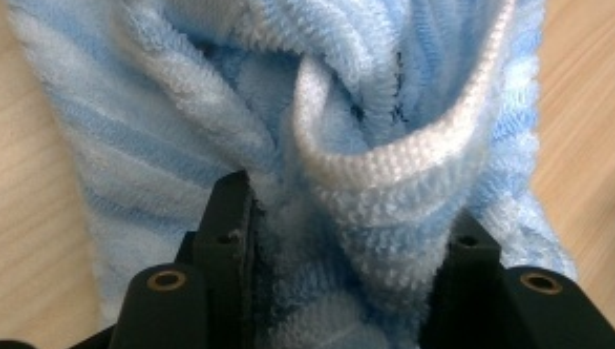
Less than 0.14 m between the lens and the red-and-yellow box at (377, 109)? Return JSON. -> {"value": null}
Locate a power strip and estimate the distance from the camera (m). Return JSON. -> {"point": null, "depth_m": null}
